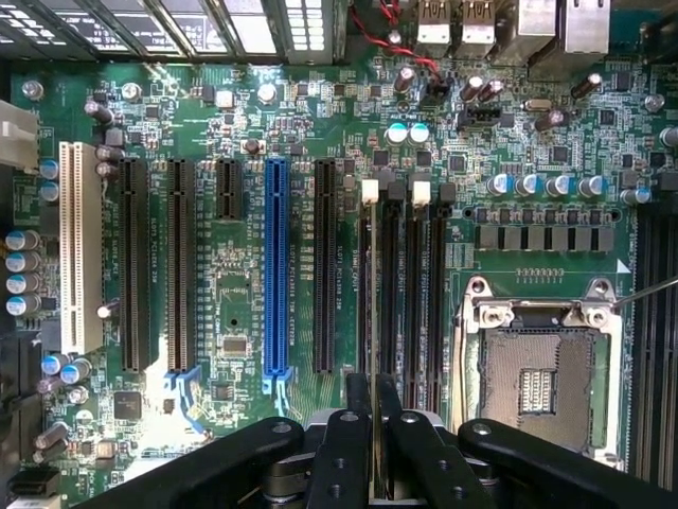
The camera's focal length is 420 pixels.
### For this image, determine the depth of the spot at pixel (x=192, y=256). Answer in inches. No need to be exact. Answer in JSON.
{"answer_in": 7}

### Not the pixel distance, the real one: how far is the spot at pixel (x=604, y=341) from the spot at pixel (x=438, y=185), in inches? No need to be exact. Answer in JSON.
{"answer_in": 4}

### What is the depth value of the spot at pixel (x=604, y=341), in inches? No need to be exact. Answer in JSON.
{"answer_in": 7}

### How far into the scene is the spot at pixel (x=438, y=185), counting from the camera, in inches? No need to be exact. Answer in JSON.
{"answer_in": 7}

### Find the distance between the spot at pixel (x=460, y=409) and the spot at pixel (x=420, y=132). Answer in inches. No need to be exact. Answer in JSON.
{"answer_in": 5}

### In three-dimensional space, how far apart are the spot at pixel (x=192, y=256) and the spot at pixel (x=417, y=463), in inches? No need to be exact. Answer in JSON.
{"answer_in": 5}

### Of the spot at pixel (x=420, y=132) and the spot at pixel (x=417, y=463), is the latter farther from the camera? Answer in JSON.
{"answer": false}

